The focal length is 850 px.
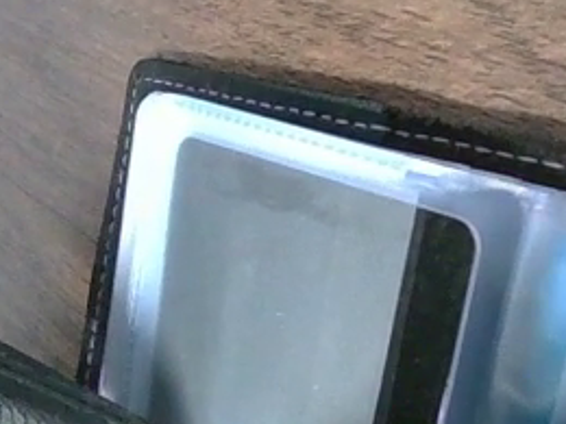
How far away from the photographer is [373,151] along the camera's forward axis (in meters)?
0.098

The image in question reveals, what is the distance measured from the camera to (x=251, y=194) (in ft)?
0.365

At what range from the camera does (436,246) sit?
9.1 centimetres

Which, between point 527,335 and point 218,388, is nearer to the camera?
point 527,335

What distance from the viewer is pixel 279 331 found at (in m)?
0.107

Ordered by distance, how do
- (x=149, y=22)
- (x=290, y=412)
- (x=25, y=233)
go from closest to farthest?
(x=290, y=412) < (x=149, y=22) < (x=25, y=233)

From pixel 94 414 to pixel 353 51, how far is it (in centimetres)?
6.3

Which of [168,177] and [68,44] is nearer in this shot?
[168,177]

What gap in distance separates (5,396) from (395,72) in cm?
6.8

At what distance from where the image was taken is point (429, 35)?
4.21 inches

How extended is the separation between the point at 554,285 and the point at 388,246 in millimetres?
20

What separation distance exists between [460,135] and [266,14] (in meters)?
0.042

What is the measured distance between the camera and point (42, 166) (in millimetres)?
174

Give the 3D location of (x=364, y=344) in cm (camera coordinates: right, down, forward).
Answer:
(0.9, 1.5, 9.7)

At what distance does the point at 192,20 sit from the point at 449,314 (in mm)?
74

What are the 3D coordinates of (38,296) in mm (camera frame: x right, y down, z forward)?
(-50, 17, 174)

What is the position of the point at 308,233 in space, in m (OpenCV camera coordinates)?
(0.003, 0.003, 0.103)

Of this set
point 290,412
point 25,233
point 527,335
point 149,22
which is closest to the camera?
point 527,335

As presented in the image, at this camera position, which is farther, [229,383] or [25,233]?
[25,233]

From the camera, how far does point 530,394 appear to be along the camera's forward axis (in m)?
0.083

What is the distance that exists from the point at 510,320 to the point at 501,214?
1.1 centimetres

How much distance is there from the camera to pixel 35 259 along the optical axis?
175mm

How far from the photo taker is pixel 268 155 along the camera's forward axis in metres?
0.109
